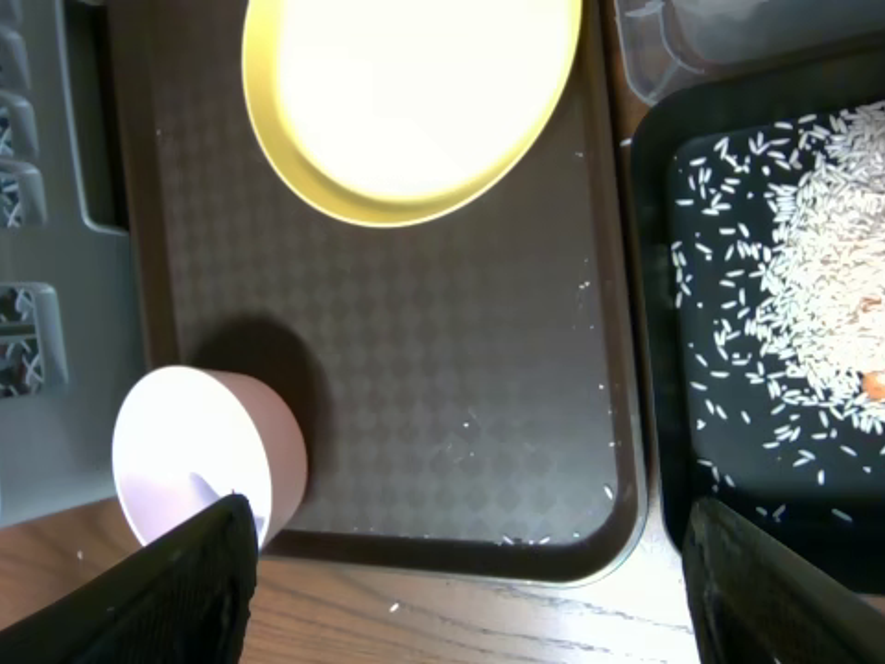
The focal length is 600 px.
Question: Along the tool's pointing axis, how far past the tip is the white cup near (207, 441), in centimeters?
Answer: Around 23 centimeters.

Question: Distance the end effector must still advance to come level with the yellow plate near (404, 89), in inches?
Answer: Around 10 inches.

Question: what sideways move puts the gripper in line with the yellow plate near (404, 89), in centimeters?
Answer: Left 3 centimeters.

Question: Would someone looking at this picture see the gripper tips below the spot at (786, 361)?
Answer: Yes.

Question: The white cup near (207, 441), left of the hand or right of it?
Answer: Left.

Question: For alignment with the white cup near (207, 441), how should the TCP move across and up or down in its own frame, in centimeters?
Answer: Left 16 centimeters; down 15 centimeters.

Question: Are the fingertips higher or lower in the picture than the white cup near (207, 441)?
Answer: Lower.

